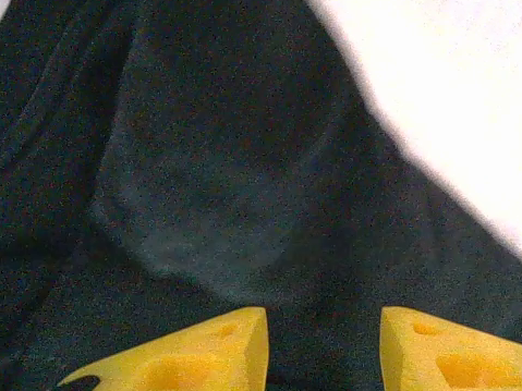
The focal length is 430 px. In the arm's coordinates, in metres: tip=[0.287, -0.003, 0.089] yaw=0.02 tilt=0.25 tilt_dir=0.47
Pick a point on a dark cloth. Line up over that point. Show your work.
Dark cloth: pixel (229, 156)
Where the gripper would land: (280, 204)
Offset right in the picture ≈ -0.017 m
Offset up in the picture ≈ 0.019 m
Picture right, in the arm's axes = (cos(yaw), sin(yaw)) = (cos(0.02), sin(0.02)) = (1.000, 0.020)
Picture up, in the arm's axes = (-sin(yaw), cos(yaw)) = (-0.020, 1.000)
Move = offset right * picture right + offset up * picture up = -0.017 * (1.000, 0.020) + 0.019 * (-0.020, 1.000) = (-0.017, 0.019) m
Target = tip + move = (0.287, -0.003) + (-0.017, 0.019) = (0.270, 0.016) m
Distance to move = sqrt((-0.017)^2 + 0.019^2) = 0.025 m
Lined up before the move (within 0.02 m)? 0.025 >= 0.02, so no
